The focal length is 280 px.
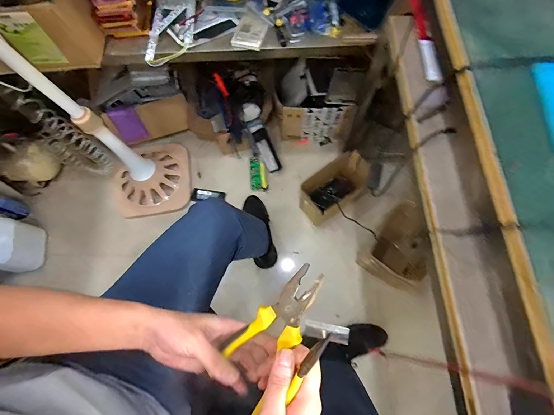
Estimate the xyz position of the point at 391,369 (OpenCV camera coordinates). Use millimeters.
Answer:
(359, 507, 886)

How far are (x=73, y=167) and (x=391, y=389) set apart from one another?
132.0 cm

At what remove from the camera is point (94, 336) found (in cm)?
33.5

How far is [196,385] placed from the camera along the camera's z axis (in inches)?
16.68

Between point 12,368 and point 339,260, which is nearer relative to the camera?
point 12,368

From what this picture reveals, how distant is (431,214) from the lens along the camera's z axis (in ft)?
1.428

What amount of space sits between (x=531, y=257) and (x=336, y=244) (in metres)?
0.787

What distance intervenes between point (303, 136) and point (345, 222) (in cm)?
37.9

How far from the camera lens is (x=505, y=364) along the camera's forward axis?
0.341 metres

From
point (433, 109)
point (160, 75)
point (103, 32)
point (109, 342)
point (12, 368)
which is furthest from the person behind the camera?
point (160, 75)

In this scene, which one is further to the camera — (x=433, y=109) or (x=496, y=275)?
(x=433, y=109)

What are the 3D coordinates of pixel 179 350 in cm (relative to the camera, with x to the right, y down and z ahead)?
(-10.5, 15.4, 30.5)

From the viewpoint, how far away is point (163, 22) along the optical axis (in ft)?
2.096

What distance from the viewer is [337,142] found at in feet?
3.741

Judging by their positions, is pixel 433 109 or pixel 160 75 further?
pixel 160 75

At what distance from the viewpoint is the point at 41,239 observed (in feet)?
3.025

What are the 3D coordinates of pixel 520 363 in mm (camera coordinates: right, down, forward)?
(285, 183, 331)

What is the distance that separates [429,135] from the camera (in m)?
0.461

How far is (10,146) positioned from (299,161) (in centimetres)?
95.9

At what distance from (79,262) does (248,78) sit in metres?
0.947

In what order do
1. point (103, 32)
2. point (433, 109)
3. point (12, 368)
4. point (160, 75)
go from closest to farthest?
point (12, 368) < point (433, 109) < point (103, 32) < point (160, 75)

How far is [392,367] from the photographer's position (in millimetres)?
885
